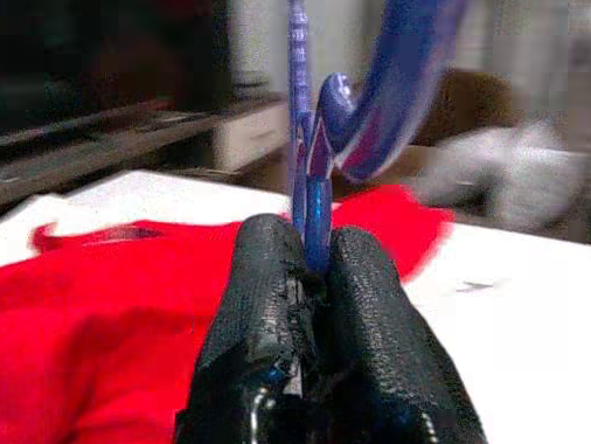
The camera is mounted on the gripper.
Could you check if the surface at x=91, y=399 is closer to the camera than 19 cm? Format: JSON Answer: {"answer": false}
Could you check if the surface at x=290, y=258 is closer to the camera than 20 cm? Format: JSON Answer: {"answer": true}
Could you check if the surface at x=96, y=214 is closer to the camera than 100 cm? Format: JSON Answer: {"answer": true}
Could you check if the surface at x=105, y=420 is closer to the camera than 40 cm? Format: JSON Answer: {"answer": true}
Could you check if the surface at x=134, y=272 is closer to the camera than 40 cm? Format: JSON Answer: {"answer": true}
Could you check if the surface at x=0, y=442 is closer to the camera than 11 cm? Format: JSON Answer: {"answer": false}
